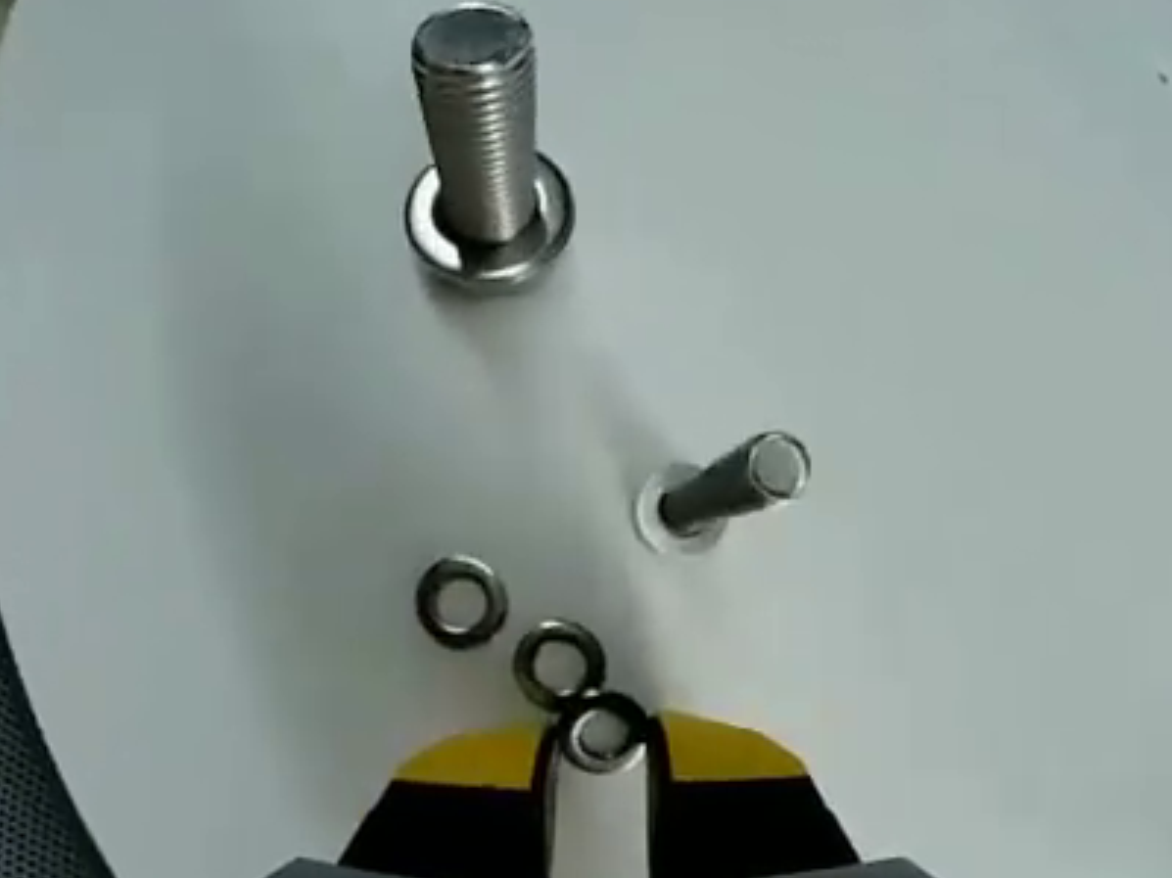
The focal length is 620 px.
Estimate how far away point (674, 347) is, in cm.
13.8
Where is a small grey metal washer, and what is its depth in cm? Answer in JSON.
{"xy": [453, 571], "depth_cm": 12.5}
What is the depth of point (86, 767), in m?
0.108
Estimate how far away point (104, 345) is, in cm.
13.0
